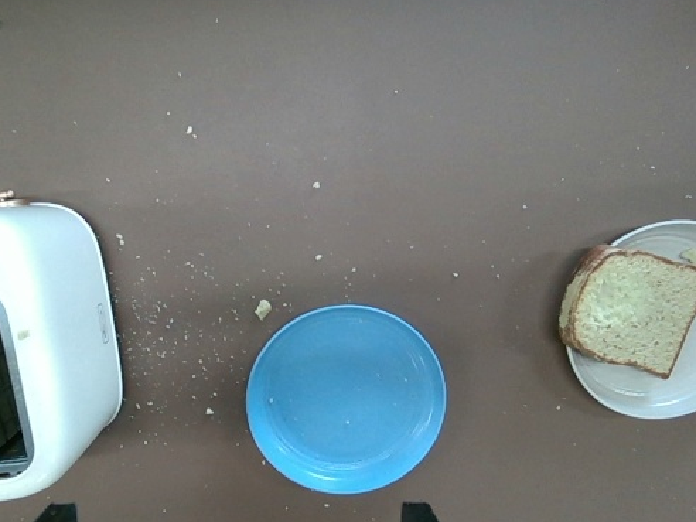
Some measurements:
How broad is the blue plate?
The true width of the blue plate is 20.0 cm.
Is the white toaster nearer the camera than the blue plate, or is it the reverse?
From the camera's viewpoint, the closer of the white toaster and the blue plate is the white toaster.
If you measured straight from the white toaster at pixel (60, 316) to the blue plate at pixel (345, 398) with a ruler, what would you get?
In the real scene, the white toaster and the blue plate are separated by 28.9 cm, point to point.
